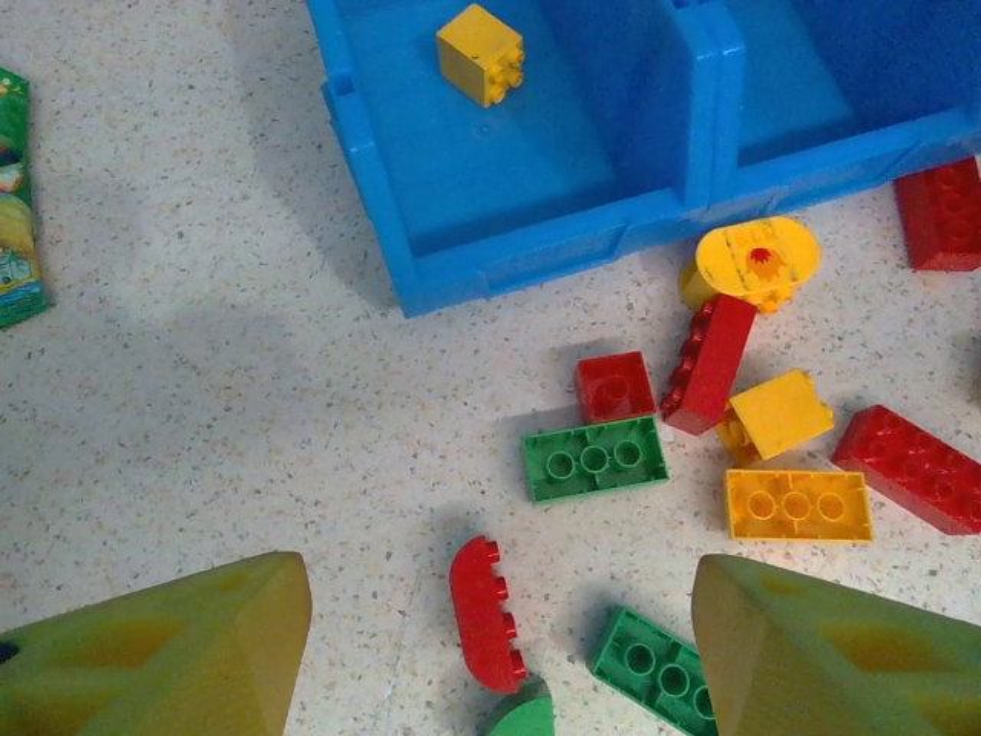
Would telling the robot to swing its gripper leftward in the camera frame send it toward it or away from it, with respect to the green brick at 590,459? away from it
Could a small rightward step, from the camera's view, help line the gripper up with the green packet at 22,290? no
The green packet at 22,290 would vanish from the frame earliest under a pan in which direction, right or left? right
